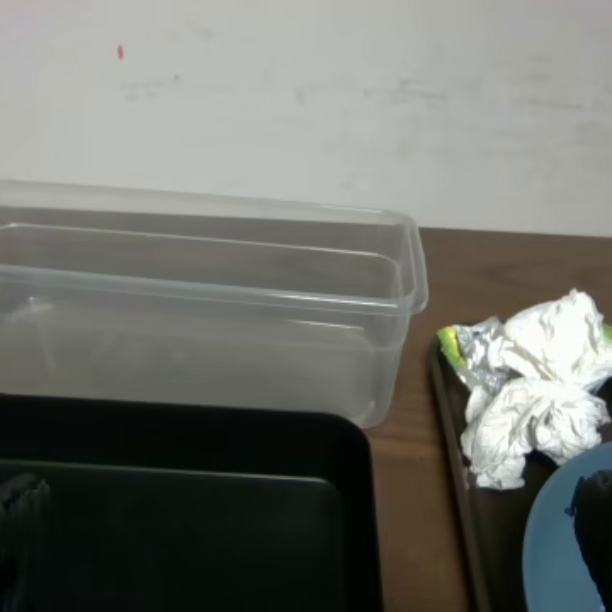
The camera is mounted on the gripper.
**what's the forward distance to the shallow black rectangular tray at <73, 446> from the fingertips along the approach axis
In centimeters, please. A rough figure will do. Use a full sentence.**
In the gripper's forward direction, the gap from the tips to the shallow black rectangular tray at <73, 446> measures 16cm.

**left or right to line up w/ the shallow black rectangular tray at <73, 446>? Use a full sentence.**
Measured against the claw, the shallow black rectangular tray at <73, 446> lies left.

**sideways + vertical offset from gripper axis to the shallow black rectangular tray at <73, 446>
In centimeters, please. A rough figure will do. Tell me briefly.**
Move the gripper 13cm left and 13cm down.

